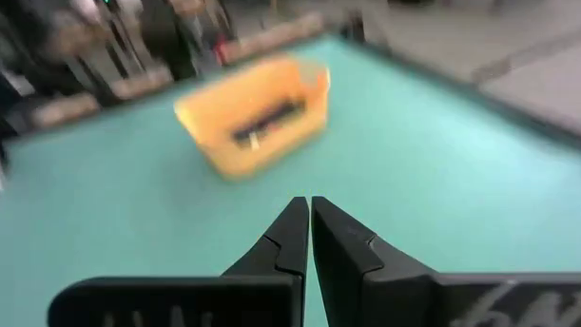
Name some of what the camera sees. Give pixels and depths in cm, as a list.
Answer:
- tray (259, 125): 43.3 cm

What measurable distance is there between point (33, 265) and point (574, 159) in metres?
0.566

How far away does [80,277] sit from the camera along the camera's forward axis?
0.965 ft

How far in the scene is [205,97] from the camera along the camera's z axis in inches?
17.50

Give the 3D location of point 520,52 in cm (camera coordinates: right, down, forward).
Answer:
(136.2, -65.5, 180.7)

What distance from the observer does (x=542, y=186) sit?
0.974 ft

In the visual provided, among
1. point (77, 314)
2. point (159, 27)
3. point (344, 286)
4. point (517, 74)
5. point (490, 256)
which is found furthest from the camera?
point (517, 74)

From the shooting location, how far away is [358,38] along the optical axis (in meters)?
0.581

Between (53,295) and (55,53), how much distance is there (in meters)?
0.451

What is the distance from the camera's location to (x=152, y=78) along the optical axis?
0.580 metres

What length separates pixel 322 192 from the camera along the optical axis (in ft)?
1.081

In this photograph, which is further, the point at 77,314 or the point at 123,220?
the point at 123,220

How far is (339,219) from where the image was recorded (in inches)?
3.31

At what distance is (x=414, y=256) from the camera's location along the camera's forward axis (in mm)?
265

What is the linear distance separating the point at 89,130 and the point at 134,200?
205 mm

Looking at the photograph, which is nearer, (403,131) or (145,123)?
(403,131)

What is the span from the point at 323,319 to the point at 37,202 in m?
0.377

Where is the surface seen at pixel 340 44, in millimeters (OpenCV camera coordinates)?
(95, -225, 576)
